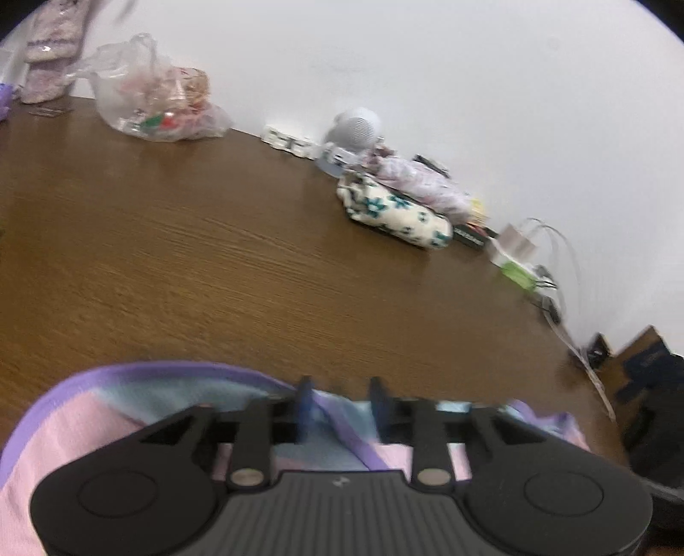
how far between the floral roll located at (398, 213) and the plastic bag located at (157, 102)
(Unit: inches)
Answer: 14.8 in
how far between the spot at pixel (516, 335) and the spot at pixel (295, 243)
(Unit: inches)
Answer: 13.0 in
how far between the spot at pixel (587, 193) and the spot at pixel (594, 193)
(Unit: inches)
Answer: 1.1 in
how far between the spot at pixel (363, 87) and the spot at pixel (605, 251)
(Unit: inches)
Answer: 31.8 in
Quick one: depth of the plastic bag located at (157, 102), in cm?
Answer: 31.7 cm
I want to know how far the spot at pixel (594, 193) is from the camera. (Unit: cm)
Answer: 57.3 cm
